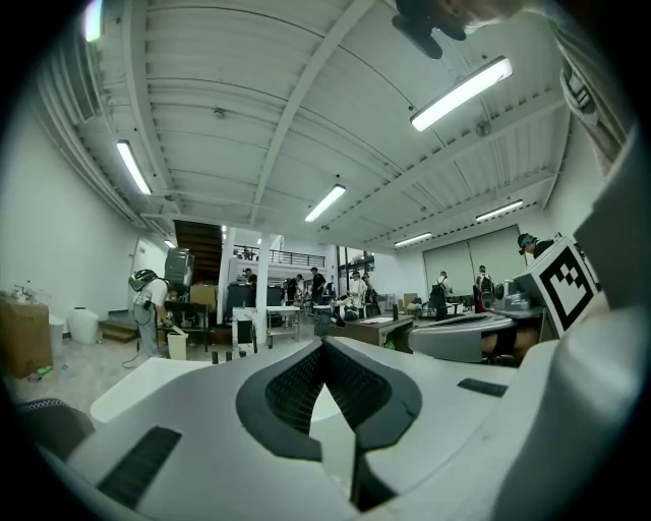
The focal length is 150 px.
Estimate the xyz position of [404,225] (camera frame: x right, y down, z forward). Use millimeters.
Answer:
(2228, -1012, 4030)

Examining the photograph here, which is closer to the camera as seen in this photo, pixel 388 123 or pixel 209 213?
pixel 388 123

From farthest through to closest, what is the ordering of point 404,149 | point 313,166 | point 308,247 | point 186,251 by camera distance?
point 308,247 > point 186,251 > point 313,166 > point 404,149

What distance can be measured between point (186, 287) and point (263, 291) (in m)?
1.819

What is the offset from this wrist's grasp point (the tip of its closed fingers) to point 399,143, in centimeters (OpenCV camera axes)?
(96.0, -160.0, 151.5)

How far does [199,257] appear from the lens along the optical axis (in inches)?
155.31

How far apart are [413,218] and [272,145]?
11.848ft

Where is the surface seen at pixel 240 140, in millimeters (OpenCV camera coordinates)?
(-1088, -1537, 1518)

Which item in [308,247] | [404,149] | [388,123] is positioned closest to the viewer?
[388,123]

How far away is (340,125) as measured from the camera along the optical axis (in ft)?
4.716

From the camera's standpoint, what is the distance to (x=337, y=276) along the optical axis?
5.691m

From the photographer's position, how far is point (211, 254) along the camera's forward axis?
401.7 centimetres

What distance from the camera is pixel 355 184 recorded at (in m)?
2.497

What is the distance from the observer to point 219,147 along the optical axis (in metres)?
1.529

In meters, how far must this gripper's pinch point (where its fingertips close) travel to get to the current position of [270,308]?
3.562

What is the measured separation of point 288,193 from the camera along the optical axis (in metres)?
2.715

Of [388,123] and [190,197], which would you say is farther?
[190,197]

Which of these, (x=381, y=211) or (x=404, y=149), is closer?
(x=404, y=149)

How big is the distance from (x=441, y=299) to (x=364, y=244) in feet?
9.667

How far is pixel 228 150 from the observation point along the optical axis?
1609 millimetres

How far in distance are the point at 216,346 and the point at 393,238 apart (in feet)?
17.949

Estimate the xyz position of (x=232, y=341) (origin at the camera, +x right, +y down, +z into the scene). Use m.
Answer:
(-1.986, 1.716, 2.762)

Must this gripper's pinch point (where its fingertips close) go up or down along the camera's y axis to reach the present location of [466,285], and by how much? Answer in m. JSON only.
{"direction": "down", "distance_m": 0.759}

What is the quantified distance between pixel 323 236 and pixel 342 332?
10.759 ft

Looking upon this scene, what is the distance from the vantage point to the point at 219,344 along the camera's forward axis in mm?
2594

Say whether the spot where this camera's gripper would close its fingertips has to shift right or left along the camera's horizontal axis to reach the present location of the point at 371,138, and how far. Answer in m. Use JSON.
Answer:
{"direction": "right", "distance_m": 0.571}

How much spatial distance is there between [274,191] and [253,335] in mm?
2480
